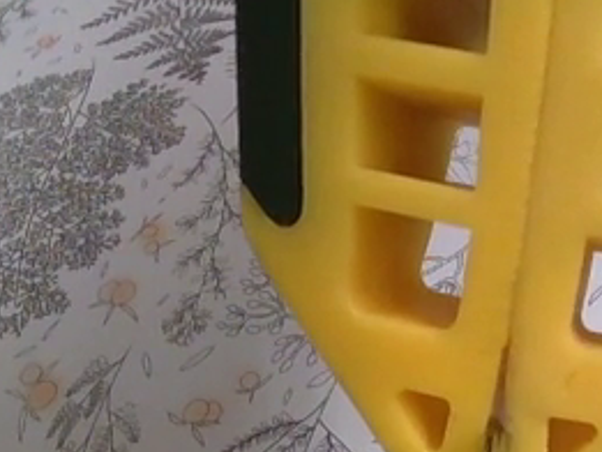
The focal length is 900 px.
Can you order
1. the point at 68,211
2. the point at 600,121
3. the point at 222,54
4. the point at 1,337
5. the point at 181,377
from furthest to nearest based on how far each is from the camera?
the point at 222,54 > the point at 68,211 > the point at 1,337 > the point at 181,377 > the point at 600,121

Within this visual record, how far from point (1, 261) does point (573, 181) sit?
0.343 m

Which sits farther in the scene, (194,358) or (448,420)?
(194,358)

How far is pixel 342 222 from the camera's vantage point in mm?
81

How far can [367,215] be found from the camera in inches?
3.27

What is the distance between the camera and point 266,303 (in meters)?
0.333

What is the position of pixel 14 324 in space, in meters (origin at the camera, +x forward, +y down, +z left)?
(0.358, 0.038, 0.107)

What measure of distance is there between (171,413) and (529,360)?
0.817ft

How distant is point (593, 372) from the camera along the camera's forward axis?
0.248ft

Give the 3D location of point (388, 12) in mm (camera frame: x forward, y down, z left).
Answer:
(80, -19, -8)

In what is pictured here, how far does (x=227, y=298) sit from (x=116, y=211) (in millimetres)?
75

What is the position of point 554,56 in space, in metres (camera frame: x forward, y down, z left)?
(0.070, -0.013, -0.020)

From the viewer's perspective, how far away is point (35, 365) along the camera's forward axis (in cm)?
34.2

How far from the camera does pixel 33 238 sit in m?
0.387

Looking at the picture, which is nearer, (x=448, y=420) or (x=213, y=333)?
(x=448, y=420)

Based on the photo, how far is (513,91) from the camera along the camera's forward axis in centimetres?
7.1

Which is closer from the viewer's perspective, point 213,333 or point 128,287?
point 213,333

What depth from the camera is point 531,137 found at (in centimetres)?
7.2

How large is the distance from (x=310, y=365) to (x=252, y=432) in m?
0.030

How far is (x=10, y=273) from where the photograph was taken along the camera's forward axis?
1.237ft

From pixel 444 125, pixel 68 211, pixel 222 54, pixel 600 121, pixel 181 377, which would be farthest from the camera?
pixel 222 54

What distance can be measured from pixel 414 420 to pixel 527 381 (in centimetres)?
1.2
